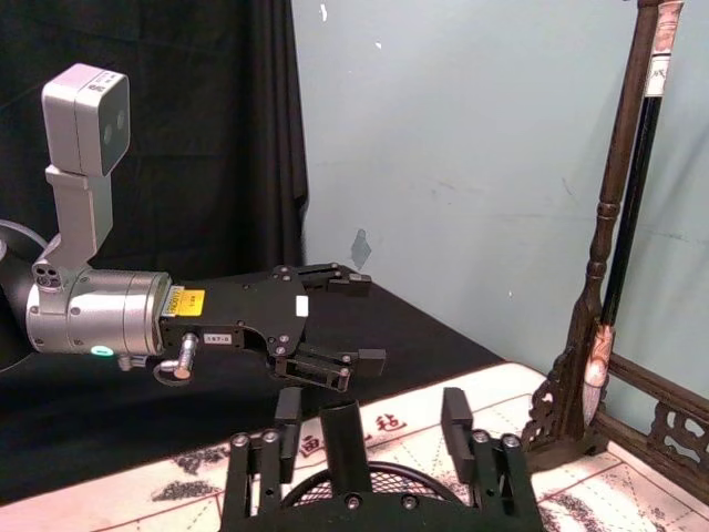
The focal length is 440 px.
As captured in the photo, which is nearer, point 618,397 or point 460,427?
point 460,427

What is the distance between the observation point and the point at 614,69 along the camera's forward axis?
37.7cm

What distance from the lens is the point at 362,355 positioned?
286mm

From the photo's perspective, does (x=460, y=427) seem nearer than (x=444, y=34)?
Yes

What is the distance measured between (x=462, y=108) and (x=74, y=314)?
46.3 centimetres

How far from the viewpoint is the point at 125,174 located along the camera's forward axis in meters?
0.81

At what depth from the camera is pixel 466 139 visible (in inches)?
21.11

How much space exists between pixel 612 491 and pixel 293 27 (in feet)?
3.02

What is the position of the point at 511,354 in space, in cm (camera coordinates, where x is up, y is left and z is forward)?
(-10.4, -18.8, 51.4)

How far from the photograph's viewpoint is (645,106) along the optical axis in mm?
238

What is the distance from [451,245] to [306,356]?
14.07 inches

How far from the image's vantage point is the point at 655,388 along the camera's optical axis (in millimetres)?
272

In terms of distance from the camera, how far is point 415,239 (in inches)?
25.80

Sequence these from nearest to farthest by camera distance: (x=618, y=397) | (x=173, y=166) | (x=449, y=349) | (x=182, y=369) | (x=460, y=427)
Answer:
(x=460, y=427) < (x=182, y=369) < (x=618, y=397) < (x=449, y=349) < (x=173, y=166)

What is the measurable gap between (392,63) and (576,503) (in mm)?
578

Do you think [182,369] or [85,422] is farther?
[85,422]

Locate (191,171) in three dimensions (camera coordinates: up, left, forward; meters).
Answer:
(0.192, 0.324, 0.879)

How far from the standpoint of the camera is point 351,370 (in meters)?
0.28

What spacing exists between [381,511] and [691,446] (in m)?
0.26

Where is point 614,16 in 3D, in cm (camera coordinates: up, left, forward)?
(21.6, -22.6, 37.3)

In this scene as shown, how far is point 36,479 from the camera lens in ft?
1.07

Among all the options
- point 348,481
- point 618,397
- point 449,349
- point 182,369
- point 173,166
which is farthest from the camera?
point 173,166
